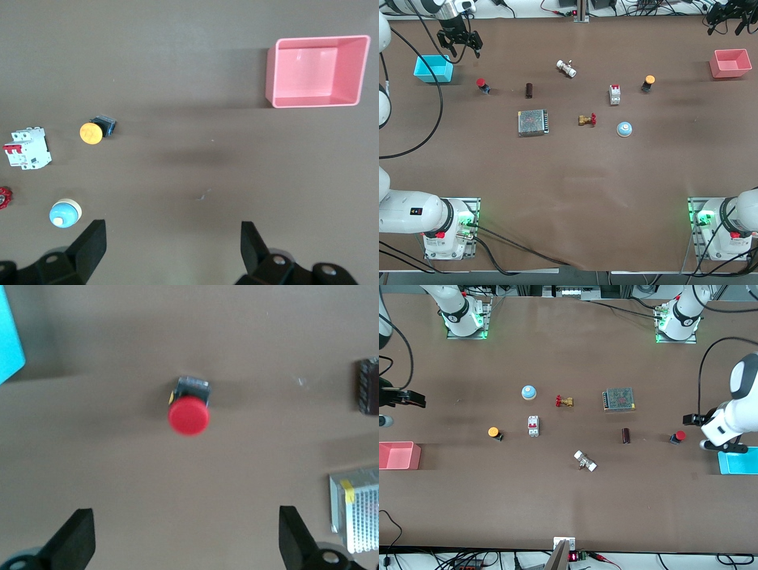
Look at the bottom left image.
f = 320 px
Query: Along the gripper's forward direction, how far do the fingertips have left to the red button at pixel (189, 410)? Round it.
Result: 5 inches
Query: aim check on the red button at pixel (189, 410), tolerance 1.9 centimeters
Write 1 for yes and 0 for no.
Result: 0
